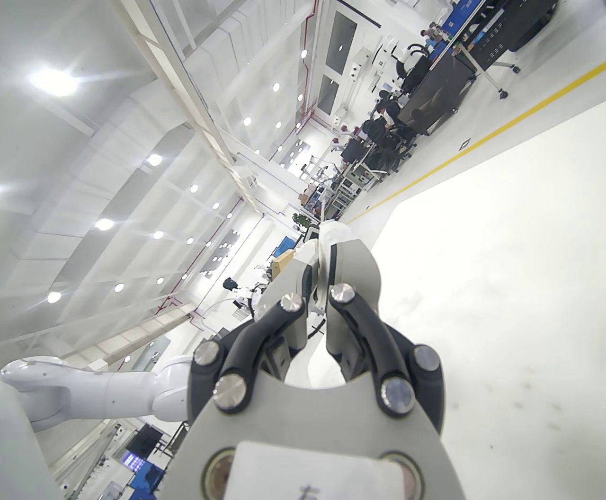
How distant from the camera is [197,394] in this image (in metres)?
0.07

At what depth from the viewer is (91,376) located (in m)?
0.47

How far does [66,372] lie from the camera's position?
449 millimetres

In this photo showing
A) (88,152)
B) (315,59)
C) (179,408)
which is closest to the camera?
(179,408)

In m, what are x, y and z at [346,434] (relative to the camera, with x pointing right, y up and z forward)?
(0.012, -0.052, 0.058)

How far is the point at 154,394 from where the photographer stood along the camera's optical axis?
0.48 m

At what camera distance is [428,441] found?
5.6 cm

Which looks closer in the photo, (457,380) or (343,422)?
(343,422)

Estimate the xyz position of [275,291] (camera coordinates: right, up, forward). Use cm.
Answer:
(-1.1, -2.3, 10.6)

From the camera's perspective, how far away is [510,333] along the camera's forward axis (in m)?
0.21

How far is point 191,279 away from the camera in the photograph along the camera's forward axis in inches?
283.40

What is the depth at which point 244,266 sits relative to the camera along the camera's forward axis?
712.7cm

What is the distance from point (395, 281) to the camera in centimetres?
48.7

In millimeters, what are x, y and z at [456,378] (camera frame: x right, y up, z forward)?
(171, -150, 237)

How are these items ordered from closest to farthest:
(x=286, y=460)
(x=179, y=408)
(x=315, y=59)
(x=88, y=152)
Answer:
1. (x=286, y=460)
2. (x=179, y=408)
3. (x=88, y=152)
4. (x=315, y=59)

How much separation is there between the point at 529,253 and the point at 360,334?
0.934 ft

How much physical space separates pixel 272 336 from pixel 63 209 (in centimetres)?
453.7

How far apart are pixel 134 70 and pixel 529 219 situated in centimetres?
490.4

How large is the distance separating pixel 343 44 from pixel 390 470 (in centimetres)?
798.9

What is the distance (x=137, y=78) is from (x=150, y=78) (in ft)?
0.83

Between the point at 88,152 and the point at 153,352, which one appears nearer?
the point at 88,152

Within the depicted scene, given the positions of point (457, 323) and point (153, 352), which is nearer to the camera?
point (457, 323)

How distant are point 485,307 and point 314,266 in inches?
10.05
